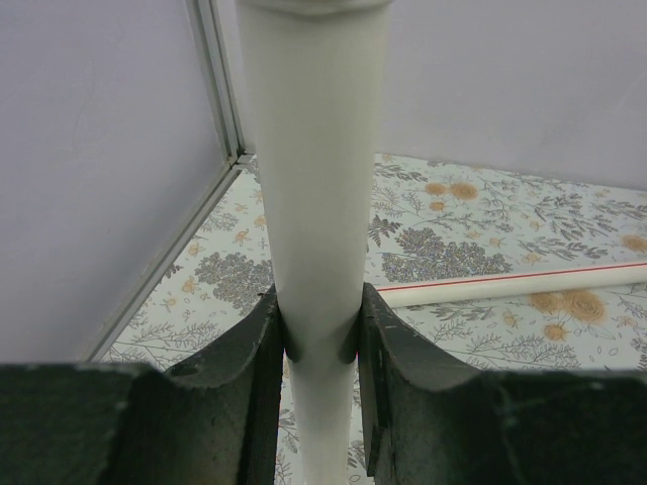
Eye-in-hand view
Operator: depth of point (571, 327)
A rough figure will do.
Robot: ~41 cm
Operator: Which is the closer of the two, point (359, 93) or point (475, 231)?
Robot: Point (359, 93)
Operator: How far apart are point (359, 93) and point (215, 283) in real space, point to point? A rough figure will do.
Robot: ~43 cm
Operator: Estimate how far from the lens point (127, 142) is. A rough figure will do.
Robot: ~47 cm
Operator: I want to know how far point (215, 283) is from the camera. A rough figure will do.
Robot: ~46 cm
